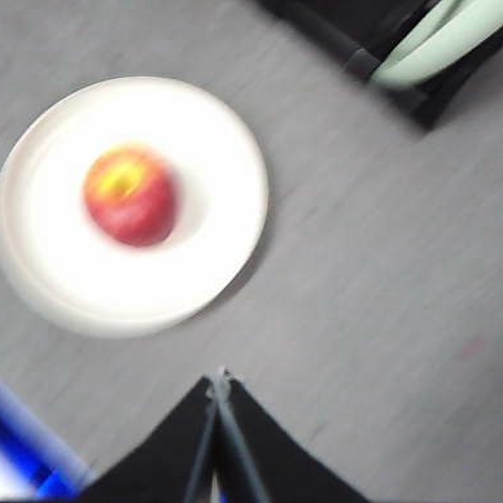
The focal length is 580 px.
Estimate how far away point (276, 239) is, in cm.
46.5
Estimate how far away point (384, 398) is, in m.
0.43
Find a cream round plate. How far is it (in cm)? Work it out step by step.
Location: (91, 284)
Opposite edges: (29, 304), (227, 106)
Span in the image = √((227 - 29)² + (304 - 106)²) = 280 px
True span ≈ 22.0 cm
Depth = focal length × true span / span in the image = 580 × 22.0 / 280 = 45.6 cm
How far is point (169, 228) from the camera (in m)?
0.43
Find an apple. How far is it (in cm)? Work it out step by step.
Location: (128, 191)
Opposite edges: (129, 145), (129, 244)
Span in the image = 244 - 145 = 99 px
True span ≈ 7.0 cm
Depth = focal length × true span / span in the image = 580 × 7.0 / 99 = 41.0 cm
